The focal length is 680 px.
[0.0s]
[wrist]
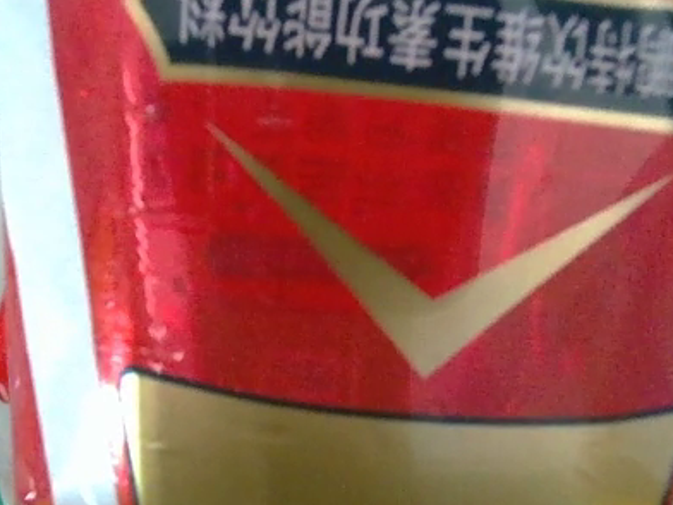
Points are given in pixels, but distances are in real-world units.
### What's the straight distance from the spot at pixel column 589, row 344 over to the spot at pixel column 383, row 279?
~0.7 in

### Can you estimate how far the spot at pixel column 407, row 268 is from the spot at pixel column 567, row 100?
~0.7 in

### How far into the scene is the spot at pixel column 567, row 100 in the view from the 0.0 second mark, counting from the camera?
~2.0 in

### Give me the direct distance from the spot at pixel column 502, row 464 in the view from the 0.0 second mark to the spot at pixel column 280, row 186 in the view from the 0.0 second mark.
~1.1 in

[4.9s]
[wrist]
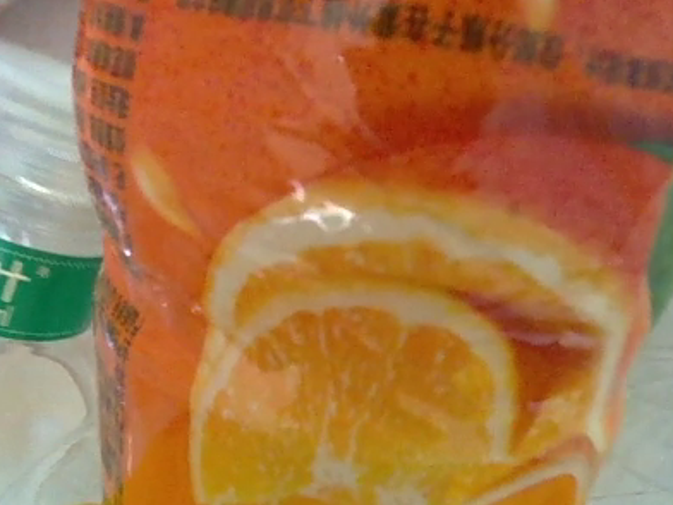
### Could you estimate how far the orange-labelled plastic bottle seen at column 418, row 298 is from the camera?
~2.0 in

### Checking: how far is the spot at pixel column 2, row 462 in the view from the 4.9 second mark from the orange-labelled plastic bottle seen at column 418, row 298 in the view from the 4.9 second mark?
~6.7 in

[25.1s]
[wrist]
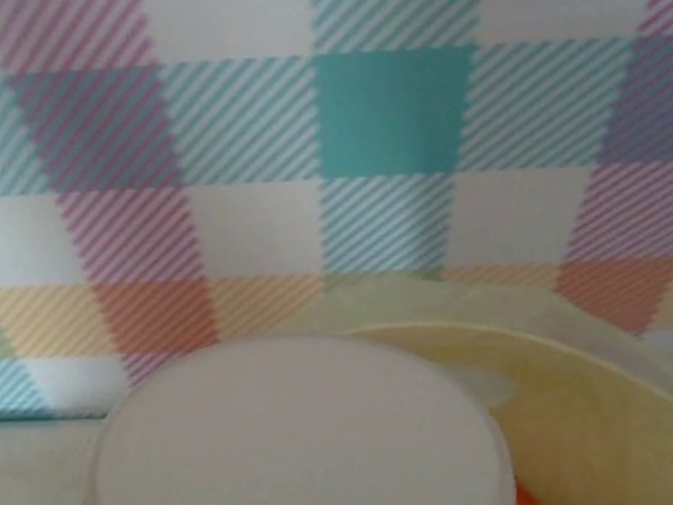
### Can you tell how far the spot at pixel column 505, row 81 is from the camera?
~15.5 in

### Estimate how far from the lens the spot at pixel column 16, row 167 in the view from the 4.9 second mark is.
~4.5 in

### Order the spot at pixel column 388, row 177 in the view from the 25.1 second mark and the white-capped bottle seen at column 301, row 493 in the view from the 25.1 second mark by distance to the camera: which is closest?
the white-capped bottle seen at column 301, row 493 in the view from the 25.1 second mark

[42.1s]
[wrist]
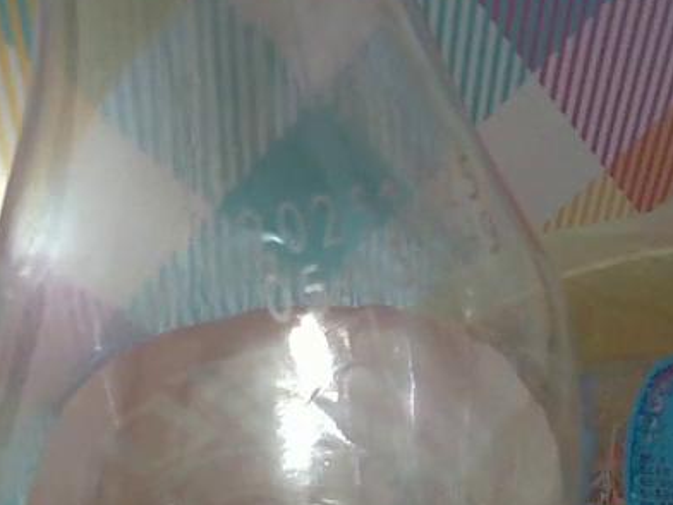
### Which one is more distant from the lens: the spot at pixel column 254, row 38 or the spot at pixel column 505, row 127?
the spot at pixel column 505, row 127

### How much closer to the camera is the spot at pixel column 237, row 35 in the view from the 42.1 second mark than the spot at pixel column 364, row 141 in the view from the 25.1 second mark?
3.1 in

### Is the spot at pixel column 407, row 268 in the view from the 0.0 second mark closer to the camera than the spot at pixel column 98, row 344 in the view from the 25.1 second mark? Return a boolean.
true

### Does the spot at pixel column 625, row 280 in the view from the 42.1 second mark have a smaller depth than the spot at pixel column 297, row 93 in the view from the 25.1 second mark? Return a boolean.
true

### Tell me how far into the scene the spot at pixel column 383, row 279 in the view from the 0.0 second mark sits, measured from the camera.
~2.0 in

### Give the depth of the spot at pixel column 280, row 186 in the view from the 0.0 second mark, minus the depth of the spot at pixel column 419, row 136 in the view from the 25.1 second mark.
-14.5 in

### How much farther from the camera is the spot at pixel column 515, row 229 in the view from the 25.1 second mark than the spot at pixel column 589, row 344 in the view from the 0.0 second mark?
16.7 in

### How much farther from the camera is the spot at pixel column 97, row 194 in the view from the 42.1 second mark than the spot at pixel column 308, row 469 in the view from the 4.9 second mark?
11.7 in

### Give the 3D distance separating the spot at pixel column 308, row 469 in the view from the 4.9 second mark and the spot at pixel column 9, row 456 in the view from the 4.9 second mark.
~6.2 in

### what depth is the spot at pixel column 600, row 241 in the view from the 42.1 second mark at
~9.1 in

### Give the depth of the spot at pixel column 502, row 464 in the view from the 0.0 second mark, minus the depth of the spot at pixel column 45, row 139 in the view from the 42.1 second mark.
-11.0 in

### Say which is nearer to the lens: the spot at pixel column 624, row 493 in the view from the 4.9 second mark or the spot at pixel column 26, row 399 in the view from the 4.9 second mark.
the spot at pixel column 624, row 493 in the view from the 4.9 second mark

